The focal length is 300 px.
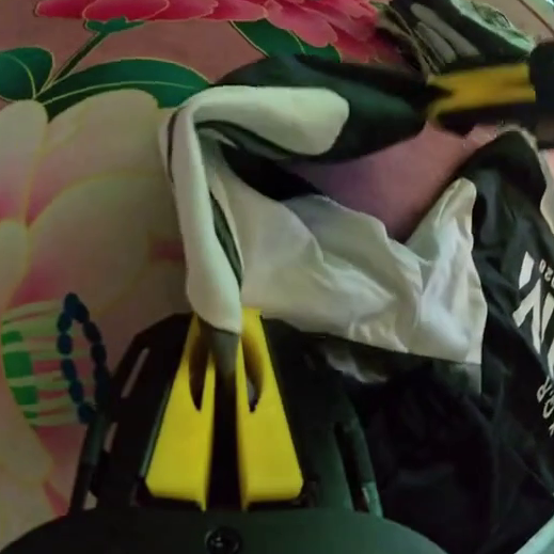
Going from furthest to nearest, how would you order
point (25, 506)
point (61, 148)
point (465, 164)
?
point (465, 164), point (61, 148), point (25, 506)

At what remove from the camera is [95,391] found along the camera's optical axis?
7.13 inches

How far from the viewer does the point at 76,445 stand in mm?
164

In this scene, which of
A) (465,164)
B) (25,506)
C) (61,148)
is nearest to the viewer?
(25,506)

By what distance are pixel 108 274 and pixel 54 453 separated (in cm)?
14.7

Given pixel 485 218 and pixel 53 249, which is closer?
pixel 53 249

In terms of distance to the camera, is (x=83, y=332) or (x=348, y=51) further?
(x=348, y=51)

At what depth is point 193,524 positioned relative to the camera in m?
0.042

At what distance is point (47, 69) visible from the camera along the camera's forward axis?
0.258 meters

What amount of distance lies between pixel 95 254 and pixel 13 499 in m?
0.217

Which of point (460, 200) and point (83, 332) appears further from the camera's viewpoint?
point (460, 200)

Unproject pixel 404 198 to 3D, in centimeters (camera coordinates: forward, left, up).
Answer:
(31.2, -13.8, 8.6)

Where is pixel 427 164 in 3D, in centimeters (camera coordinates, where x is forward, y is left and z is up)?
(34.5, -19.0, 14.0)

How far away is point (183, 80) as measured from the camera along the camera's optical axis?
292mm

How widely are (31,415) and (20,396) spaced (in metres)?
0.018

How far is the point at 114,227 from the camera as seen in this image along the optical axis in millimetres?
222

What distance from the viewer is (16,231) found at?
0.197 m

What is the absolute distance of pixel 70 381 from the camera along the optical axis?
178mm

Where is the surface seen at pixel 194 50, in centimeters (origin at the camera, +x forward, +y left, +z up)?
(31.6, 9.1, 29.1)

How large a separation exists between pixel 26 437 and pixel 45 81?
389 mm

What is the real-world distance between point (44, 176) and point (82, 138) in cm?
5.4

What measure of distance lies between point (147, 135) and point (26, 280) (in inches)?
6.87

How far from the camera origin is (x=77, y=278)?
202 mm
